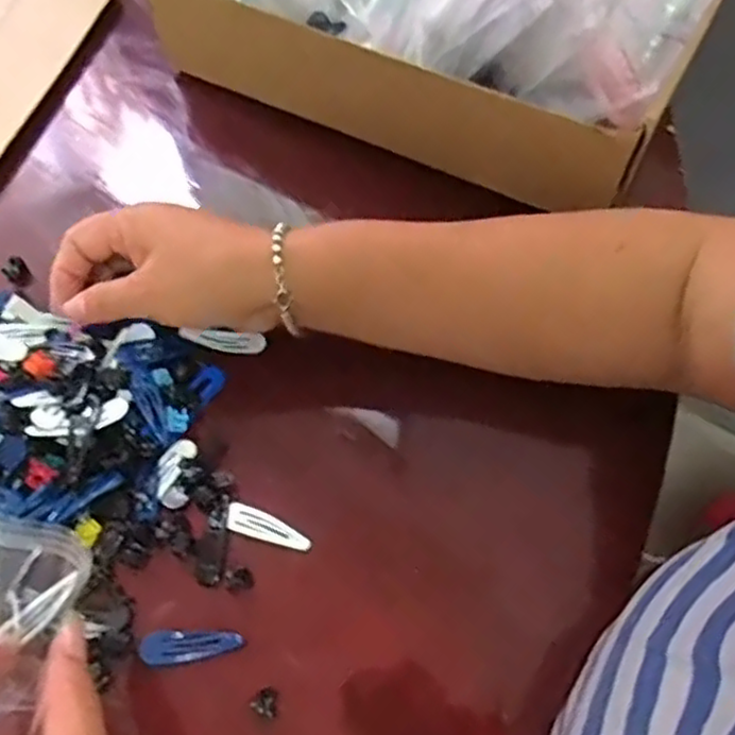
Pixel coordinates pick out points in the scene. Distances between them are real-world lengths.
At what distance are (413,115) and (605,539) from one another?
10.29 inches

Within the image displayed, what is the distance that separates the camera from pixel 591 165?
390 mm

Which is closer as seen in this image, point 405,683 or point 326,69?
point 405,683

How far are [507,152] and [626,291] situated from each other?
119 mm

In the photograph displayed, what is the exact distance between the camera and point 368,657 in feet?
1.13

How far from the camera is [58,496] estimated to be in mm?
357

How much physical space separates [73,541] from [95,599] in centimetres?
3.0

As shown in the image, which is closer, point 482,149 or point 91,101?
point 482,149

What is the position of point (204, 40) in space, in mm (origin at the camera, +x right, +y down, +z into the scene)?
(-104, -209, 461)

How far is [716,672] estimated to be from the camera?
8.71 inches

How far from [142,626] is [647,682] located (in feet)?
0.74

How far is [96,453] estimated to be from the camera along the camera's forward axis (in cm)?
36.4

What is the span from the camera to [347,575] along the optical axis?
35.8 cm

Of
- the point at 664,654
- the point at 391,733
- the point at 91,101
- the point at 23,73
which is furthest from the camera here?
the point at 91,101

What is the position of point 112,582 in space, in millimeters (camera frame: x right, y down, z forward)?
(-124, 105, 351)

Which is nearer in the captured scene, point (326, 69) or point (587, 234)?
point (587, 234)

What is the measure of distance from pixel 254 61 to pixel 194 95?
78mm

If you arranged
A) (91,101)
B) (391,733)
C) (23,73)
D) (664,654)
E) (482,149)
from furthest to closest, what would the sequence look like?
(91,101) > (23,73) > (482,149) > (391,733) > (664,654)

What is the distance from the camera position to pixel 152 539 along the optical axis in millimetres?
361

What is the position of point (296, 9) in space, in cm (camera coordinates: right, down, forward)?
(-4.5, -22.9, 46.1)

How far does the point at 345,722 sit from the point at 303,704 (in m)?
0.02

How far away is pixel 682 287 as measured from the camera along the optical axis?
333 mm

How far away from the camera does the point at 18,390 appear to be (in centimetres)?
36.0
